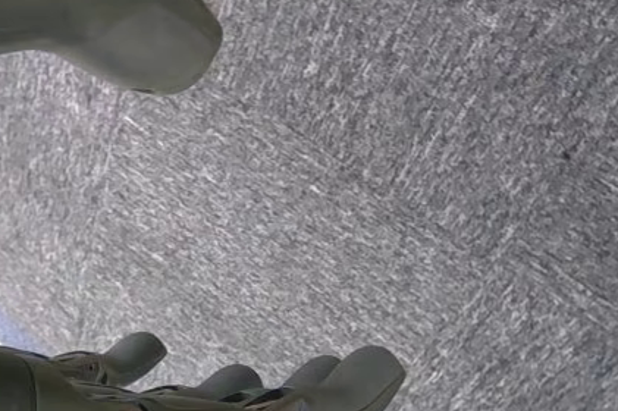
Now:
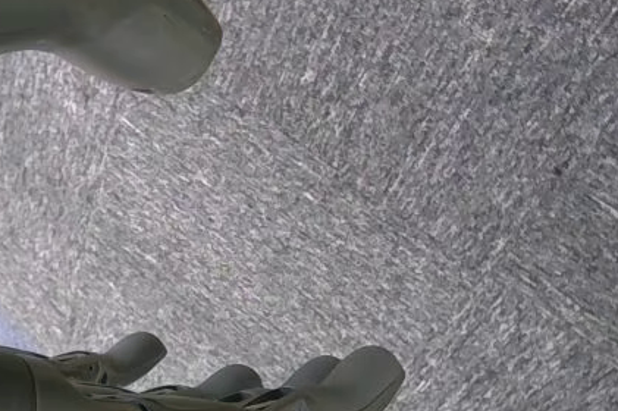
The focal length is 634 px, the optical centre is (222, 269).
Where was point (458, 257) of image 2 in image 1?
[468, 246]
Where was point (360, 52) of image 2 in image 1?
[363, 42]
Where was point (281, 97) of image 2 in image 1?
[284, 90]
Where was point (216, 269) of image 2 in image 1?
[224, 265]
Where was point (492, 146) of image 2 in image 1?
[499, 132]
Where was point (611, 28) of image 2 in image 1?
[617, 9]
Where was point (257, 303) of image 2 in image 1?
[266, 298]
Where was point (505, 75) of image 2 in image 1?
[510, 60]
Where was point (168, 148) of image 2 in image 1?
[172, 146]
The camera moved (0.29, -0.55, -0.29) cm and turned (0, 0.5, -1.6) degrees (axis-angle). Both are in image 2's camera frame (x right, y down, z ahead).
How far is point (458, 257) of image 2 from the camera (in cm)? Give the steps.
Match in image 1: (468, 246)
Lens distortion: small
Without the rotation = (468, 246) rotated by (0, -0.5, 1.6) degrees = (462, 253)
Disparity in x = 462 - 458 = 4 px, too small to triangulate
Depth ~ 72.3 cm
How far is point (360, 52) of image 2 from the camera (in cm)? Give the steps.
Match in image 1: (363, 42)
Lens distortion: small
Without the rotation = (363, 42) rotated by (0, -0.5, 1.6) degrees = (363, 46)
Disparity in y = 46 - 52 = -6 px, too small to triangulate
Depth ~ 68.6 cm
